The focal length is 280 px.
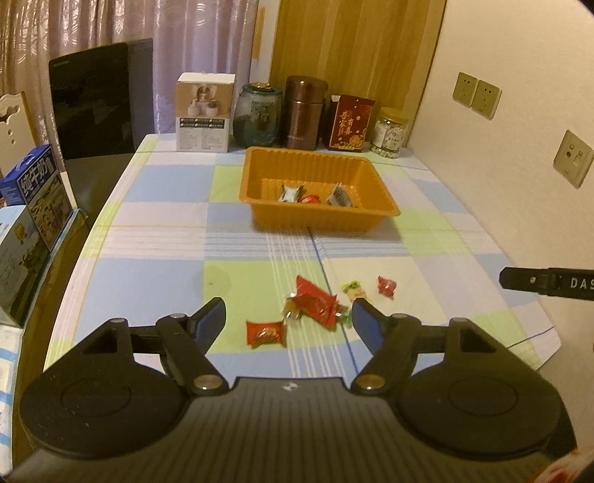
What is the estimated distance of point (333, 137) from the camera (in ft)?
2.402

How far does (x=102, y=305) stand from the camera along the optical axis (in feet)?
0.985

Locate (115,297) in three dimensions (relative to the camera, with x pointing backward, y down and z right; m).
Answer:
(-0.316, 0.084, -0.238)

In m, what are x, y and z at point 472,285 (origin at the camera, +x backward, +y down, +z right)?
(-0.433, 0.094, 0.341)

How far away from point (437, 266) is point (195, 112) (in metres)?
0.615

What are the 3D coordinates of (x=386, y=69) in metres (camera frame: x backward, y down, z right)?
(-0.702, -0.504, 0.293)

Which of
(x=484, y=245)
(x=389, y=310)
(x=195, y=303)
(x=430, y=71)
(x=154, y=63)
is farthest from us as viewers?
(x=154, y=63)

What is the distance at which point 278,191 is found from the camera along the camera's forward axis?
569mm

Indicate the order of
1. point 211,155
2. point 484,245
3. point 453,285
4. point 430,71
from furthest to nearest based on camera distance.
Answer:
point 430,71
point 211,155
point 484,245
point 453,285

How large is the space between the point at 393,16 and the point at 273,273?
30.85 inches

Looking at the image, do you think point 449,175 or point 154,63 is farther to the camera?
point 154,63

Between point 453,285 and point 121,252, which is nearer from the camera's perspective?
point 121,252

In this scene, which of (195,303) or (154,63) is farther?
(154,63)

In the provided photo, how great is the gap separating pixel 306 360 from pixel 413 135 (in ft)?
2.798

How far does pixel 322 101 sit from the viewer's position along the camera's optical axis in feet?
2.180

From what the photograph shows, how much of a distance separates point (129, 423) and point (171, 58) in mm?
1686

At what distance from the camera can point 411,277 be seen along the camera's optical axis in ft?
1.414

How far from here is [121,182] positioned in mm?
509

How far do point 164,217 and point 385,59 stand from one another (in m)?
0.744

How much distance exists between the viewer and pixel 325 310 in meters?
0.333

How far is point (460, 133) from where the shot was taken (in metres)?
0.641

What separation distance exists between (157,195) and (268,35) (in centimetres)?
57.3

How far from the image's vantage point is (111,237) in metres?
0.392
